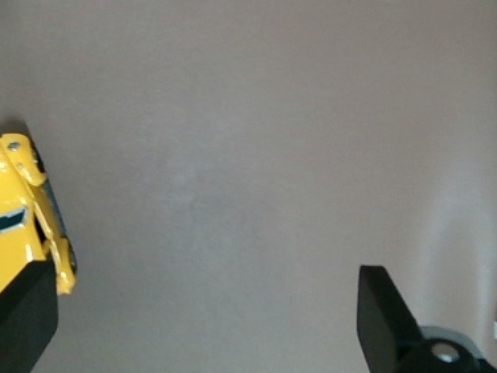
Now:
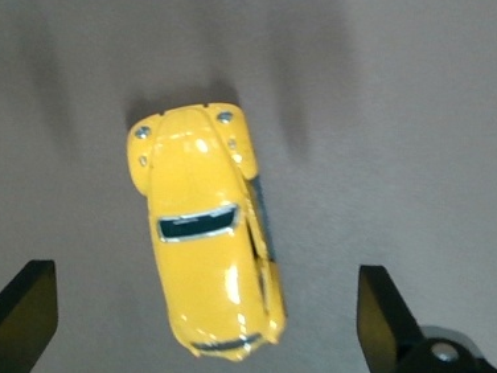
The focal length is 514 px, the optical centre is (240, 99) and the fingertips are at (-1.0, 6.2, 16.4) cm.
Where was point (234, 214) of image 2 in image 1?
[24, 214]
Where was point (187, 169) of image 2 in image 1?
out of view
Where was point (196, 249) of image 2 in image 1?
out of view
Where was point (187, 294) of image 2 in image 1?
out of view
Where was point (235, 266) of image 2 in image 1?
[28, 248]
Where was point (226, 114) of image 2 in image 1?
[14, 144]
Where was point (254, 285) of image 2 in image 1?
[42, 259]
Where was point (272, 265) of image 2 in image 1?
[63, 240]
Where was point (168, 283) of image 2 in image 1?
out of view
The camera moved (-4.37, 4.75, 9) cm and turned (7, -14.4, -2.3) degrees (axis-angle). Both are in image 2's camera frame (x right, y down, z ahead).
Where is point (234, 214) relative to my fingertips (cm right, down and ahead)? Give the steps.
In image 1: (24, 214)
Lens distortion: small
Corrected for the turn = (24, 214) rotated by (-7, 14.4, 2.3) degrees = (154, 266)
Disparity in x = 154 - 234 = -80 px
Pixels from centre = 154 - 240 = -86 px
Depth = (focal length * move right - pixels from centre * move ahead) / disparity = (514 * (-4.37) - (-86) * 9) / (-80) = (-2246.18 - (-774)) / (-80) = -1472.18 / (-80) = 18.4 cm
Right of the camera = (x - centre x) * depth / focal length = (234 - 240) * 18.4 / 514 = -0.2 cm
Down from the camera = (y - centre y) * depth / focal length = (214 - 99) * 18.4 / 514 = 4.1 cm
Offset = (right, down, depth) - fingertips = (-0.2, 4.1, 18.4) - (-1.0, 6.2, 16.4) = (0.8, -2.1, 2.0) cm
Would the fingertips close on that exact spot? no
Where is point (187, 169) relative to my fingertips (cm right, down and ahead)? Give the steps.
In image 1: out of view, so can't triangulate
Depth by eye: about 18.3 cm
Right of the camera = (x - centre x) * depth / focal length = (187 - 240) * 18.3 / 514 = -1.9 cm
Down from the camera = (y - centre y) * depth / focal length = (169 - 99) * 18.3 / 514 = 2.5 cm
Offset = (right, down, depth) - fingertips = (-1.9, 2.5, 18.3) - (-1.0, 6.2, 16.4) = (-0.9, -3.7, 1.9) cm
Would the fingertips close on that exact spot? no
